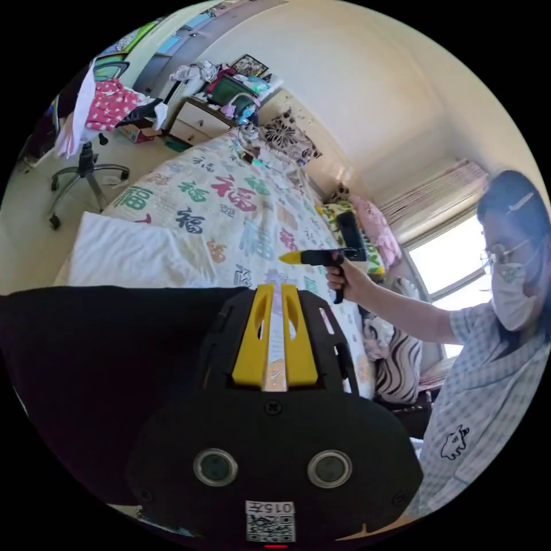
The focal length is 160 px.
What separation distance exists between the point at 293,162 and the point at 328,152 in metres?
0.713

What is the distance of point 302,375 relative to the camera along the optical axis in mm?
63

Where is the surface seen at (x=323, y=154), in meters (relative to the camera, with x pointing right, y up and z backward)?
(0.589, 1.667, -1.678)

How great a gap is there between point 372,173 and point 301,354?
2.840 meters

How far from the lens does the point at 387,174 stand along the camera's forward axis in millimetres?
1841

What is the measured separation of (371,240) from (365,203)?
0.561 meters

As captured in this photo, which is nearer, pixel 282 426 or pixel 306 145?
pixel 282 426

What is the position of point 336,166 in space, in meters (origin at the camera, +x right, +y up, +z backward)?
(0.804, 1.594, -1.814)

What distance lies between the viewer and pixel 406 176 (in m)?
1.797

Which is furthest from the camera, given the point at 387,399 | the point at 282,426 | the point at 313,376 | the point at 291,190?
the point at 291,190

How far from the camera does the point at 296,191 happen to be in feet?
4.611

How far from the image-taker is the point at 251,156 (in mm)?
1077

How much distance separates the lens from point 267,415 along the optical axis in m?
0.044

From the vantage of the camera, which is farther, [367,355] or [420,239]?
[420,239]

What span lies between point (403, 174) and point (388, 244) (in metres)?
1.550

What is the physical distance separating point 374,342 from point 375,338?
0.036 metres

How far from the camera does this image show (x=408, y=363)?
0.935 m

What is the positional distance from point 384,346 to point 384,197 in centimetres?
225.9

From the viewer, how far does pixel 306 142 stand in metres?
1.418

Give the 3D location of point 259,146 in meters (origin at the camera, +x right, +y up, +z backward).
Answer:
(-0.177, 1.236, -1.170)

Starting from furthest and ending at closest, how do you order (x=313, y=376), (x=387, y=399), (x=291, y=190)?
(x=291, y=190) > (x=387, y=399) > (x=313, y=376)

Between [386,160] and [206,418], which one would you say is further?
[386,160]

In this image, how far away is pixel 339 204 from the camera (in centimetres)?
182.4
